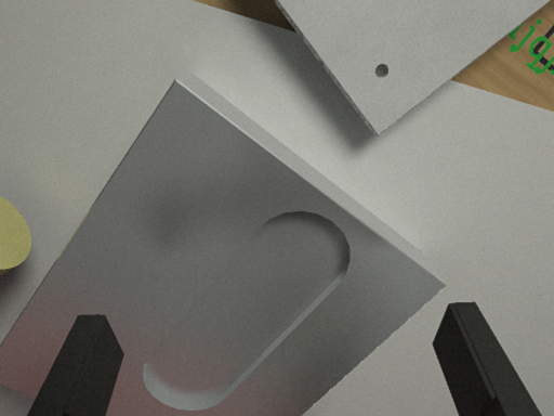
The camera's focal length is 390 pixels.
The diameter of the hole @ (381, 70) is 0.4 cm.
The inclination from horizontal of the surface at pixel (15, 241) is 90°.
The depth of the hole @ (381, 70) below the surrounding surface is 0.3 cm.
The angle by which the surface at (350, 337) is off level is 0°.
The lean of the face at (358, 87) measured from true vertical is 90°.
